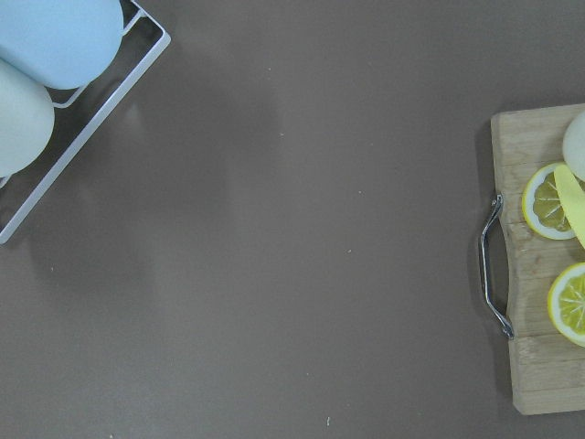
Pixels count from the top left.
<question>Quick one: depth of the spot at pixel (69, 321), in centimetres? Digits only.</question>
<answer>36.2</answer>
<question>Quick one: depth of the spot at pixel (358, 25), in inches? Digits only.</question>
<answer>13.2</answer>
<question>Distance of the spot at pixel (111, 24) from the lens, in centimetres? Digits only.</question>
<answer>25.1</answer>
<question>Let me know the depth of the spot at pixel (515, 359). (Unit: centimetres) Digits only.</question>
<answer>33.7</answer>
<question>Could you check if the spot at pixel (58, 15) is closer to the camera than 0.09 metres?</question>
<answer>Nope.</answer>
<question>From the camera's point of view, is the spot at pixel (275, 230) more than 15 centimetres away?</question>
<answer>Yep.</answer>
